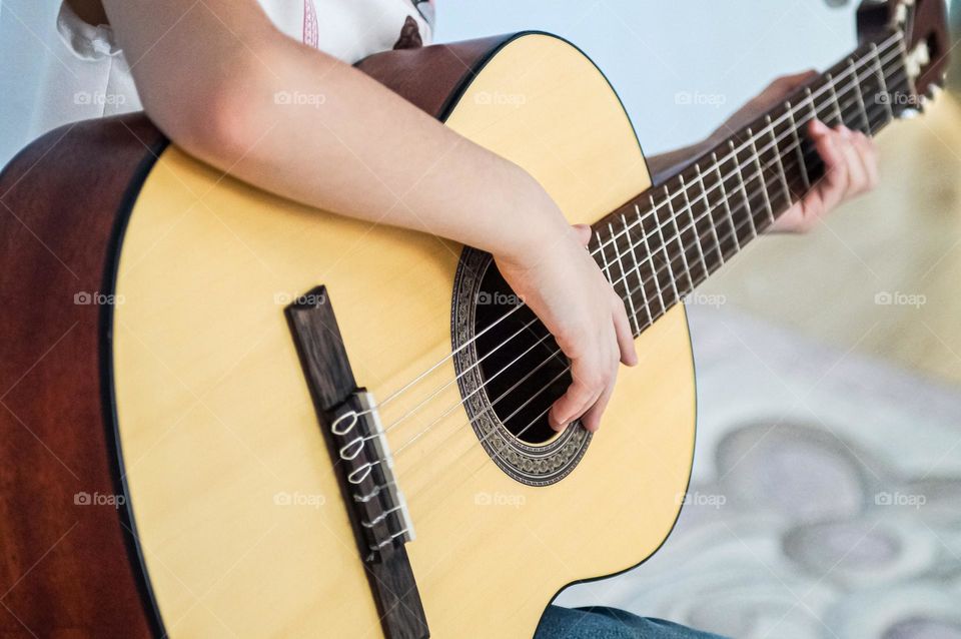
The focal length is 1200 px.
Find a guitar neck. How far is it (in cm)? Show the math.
Position in the image: (743, 182)
Edges: (614, 284), (902, 53)
Size in pixels = √((902 − 614)² + (284 − 53)²) = 369 px
Real size ≈ 23.7 cm
Depth = focal length × real size ÷ size in pixels = 1200 × 23.7 ÷ 369 = 77.1 cm
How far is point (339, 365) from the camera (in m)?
0.564
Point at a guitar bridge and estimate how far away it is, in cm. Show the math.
Position in the image: (370, 475)
Edges: (350, 397), (388, 551)
Size in pixels = √((388 − 350)² + (551 − 397)²) = 159 px
Real size ≈ 7.5 cm
Depth = focal length × real size ÷ size in pixels = 1200 × 7.5 ÷ 159 = 56.6 cm
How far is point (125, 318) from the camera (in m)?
0.502
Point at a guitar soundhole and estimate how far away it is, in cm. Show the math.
Position in the image: (511, 377)
Edges: (464, 248), (549, 485)
Size in pixels = √((549 − 464)² + (485 − 248)²) = 252 px
Real size ≈ 13.8 cm
Depth = focal length × real size ÷ size in pixels = 1200 × 13.8 ÷ 252 = 65.7 cm
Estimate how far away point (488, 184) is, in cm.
59.0
